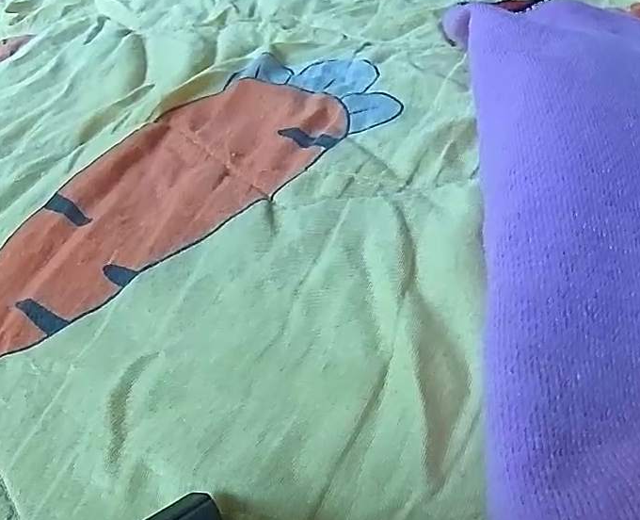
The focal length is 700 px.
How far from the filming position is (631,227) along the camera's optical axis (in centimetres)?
16.4

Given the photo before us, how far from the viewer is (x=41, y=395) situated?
0.618 feet

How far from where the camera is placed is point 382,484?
15.1cm

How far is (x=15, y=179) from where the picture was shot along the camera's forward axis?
290 millimetres

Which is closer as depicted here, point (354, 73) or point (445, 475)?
point (445, 475)

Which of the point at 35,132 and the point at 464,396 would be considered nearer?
the point at 464,396

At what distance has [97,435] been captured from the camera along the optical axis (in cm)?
17.4

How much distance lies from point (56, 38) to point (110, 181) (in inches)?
8.55

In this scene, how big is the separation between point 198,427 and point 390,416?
48 mm

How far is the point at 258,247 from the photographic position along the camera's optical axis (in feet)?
0.751

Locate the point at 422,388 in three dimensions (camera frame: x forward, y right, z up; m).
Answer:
(0.172, 0.025, -0.032)

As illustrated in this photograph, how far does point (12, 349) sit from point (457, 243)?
5.70 inches

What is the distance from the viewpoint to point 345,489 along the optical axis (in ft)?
0.496

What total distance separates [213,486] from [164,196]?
0.135 m

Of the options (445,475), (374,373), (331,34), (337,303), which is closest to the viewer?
(445,475)

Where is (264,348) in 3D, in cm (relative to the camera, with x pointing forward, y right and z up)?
(19.2, -1.5, -2.4)

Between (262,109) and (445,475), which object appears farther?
(262,109)

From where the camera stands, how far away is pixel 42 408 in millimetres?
184

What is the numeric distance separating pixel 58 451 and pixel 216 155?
147mm

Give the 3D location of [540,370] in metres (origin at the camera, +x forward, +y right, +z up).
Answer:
(0.140, 0.046, -0.023)

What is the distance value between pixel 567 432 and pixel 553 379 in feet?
0.043

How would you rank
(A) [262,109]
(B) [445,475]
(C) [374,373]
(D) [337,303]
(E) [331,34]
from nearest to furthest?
1. (B) [445,475]
2. (C) [374,373]
3. (D) [337,303]
4. (A) [262,109]
5. (E) [331,34]

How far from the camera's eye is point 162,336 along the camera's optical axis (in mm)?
201
